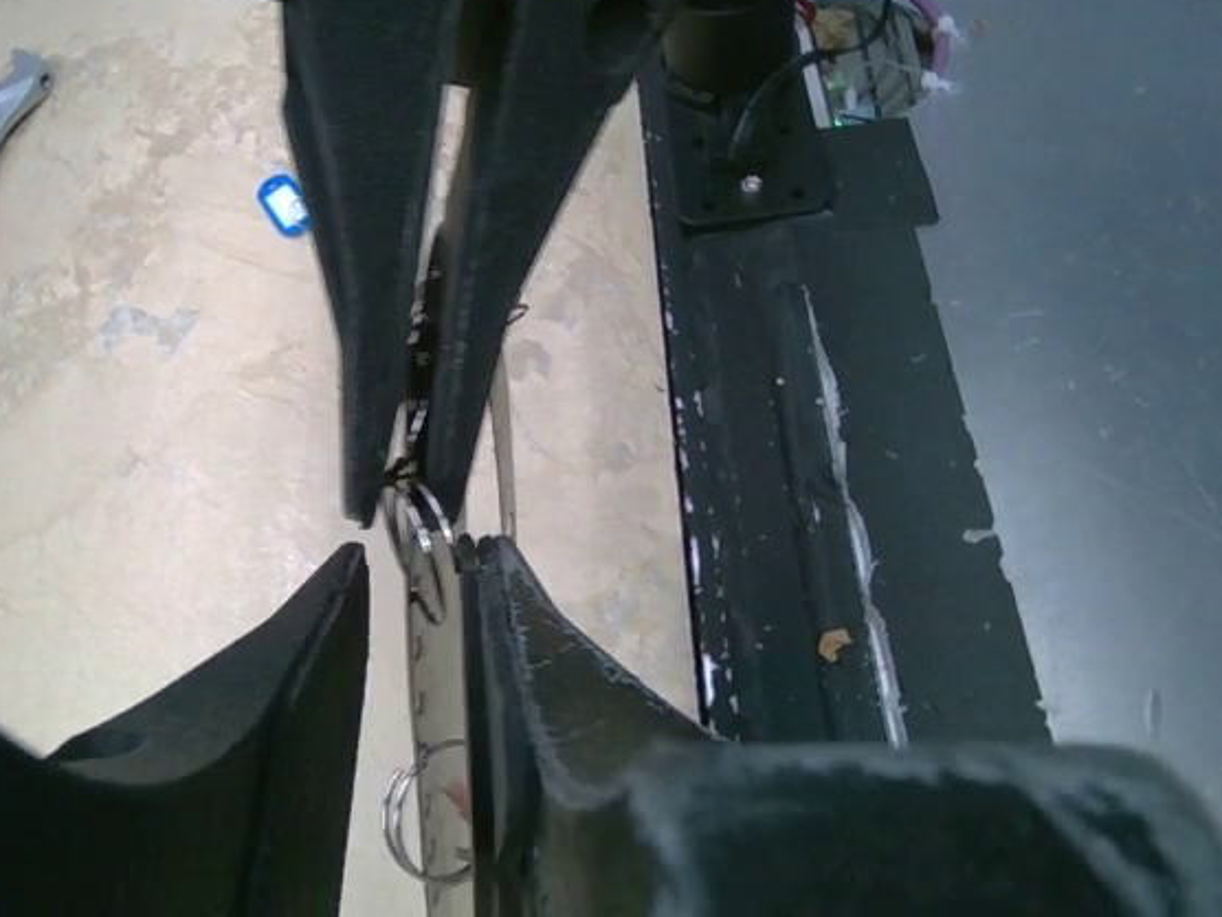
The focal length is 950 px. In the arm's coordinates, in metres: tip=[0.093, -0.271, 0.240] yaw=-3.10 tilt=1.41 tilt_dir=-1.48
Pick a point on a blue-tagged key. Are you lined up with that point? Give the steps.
Blue-tagged key: pixel (273, 196)
Going straight down, the gripper lands at: (428, 550)
Gap right in the image ≈ -0.162 m
Gap up in the image ≈ 0.314 m
Image right, in the arm's axes = (cos(yaw), sin(yaw)) = (cos(-3.10), sin(-3.10)) = (-0.999, -0.042)
Image up, in the arm's axes = (-sin(yaw), cos(yaw)) = (0.042, -0.999)
Move = gap right * image right + gap up * image up = -0.162 * (-0.999, -0.042) + 0.314 * (0.042, -0.999) = (0.175, -0.307) m
Target = tip + move = (0.093, -0.271) + (0.175, -0.307) = (0.268, -0.578) m
Distance to move = sqrt(0.175^2 + (-0.307)^2) = 0.353 m
Lined up (within 0.02 m)? 0.353 >= 0.02, so no
